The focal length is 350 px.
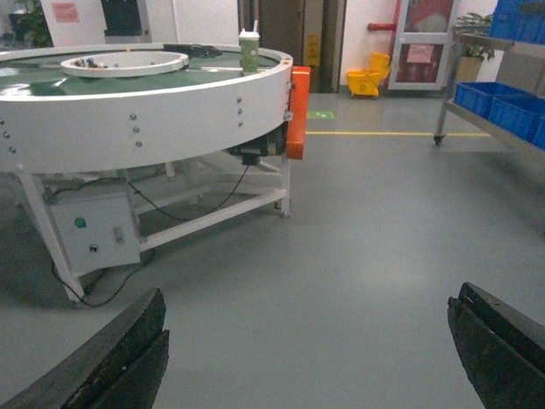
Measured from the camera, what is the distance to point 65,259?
53.16 inches

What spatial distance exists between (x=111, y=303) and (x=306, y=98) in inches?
49.53

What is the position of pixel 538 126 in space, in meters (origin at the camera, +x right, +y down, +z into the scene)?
(1.517, -0.444, 1.976)

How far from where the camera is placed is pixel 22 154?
1119mm

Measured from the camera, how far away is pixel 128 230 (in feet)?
4.51

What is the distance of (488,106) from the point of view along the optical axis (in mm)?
2406

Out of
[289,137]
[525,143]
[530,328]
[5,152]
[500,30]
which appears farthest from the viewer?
[500,30]

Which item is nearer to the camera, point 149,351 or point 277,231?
point 149,351

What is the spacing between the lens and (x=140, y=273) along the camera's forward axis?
1.65 meters

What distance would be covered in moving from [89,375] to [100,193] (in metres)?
1.36

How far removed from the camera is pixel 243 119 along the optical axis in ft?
4.46

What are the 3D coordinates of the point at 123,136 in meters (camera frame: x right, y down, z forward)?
(-0.474, -0.217, 1.141)

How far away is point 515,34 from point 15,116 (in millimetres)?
2811

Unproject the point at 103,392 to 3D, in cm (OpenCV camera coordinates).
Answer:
(-3.5, 4.0, 7.3)

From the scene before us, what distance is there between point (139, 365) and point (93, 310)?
1.59m

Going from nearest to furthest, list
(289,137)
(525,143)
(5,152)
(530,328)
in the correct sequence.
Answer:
(530,328), (5,152), (289,137), (525,143)

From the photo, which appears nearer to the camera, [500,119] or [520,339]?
[520,339]

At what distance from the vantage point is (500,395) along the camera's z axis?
80 millimetres

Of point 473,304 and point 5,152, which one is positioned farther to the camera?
point 5,152

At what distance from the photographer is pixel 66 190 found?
4.315 ft

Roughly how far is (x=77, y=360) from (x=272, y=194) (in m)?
1.88

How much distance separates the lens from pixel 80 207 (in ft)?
4.17

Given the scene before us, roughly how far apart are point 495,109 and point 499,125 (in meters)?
0.11
